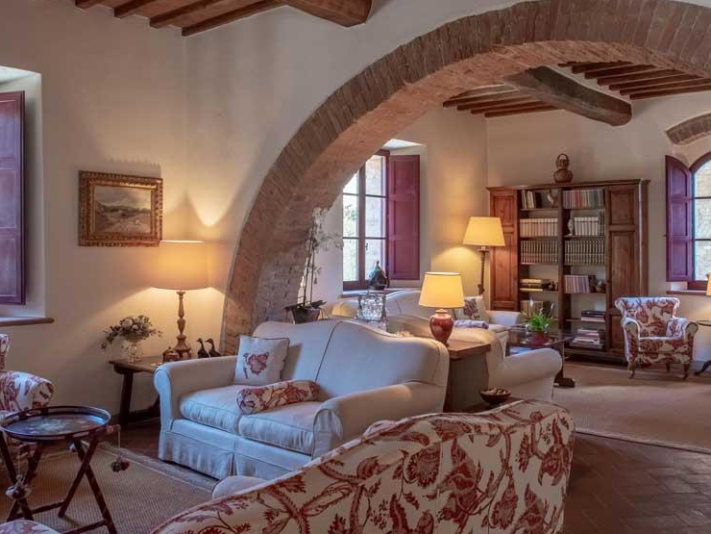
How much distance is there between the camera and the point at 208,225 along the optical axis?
604cm

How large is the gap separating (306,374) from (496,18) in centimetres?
253

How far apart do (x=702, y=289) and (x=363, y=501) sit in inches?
294

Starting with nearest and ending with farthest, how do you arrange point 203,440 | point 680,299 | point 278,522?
point 278,522 → point 203,440 → point 680,299

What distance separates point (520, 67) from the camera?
4498 mm

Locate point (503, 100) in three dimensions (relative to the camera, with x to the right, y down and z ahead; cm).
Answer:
(181, -201, 840)

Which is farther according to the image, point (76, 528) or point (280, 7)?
point (280, 7)

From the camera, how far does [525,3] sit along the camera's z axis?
13.2ft

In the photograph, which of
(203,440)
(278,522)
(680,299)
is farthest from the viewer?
(680,299)

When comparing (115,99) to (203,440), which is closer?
(203,440)

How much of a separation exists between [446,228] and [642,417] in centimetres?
369

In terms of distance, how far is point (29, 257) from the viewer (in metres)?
5.39

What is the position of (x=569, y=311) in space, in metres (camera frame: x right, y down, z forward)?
(2.74, 0.56, 8.85)

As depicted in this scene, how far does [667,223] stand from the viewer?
26.9 feet

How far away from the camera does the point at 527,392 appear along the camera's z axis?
199 inches

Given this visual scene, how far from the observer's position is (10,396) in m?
4.52

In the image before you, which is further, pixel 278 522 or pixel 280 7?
pixel 280 7

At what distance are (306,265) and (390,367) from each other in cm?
204

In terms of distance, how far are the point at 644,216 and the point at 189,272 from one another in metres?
5.49

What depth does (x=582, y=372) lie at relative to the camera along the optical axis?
25.5ft

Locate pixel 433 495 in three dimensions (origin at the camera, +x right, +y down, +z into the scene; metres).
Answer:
(0.22, 0.61, 1.91)

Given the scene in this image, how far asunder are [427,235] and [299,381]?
420cm

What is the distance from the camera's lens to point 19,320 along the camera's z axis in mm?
5165
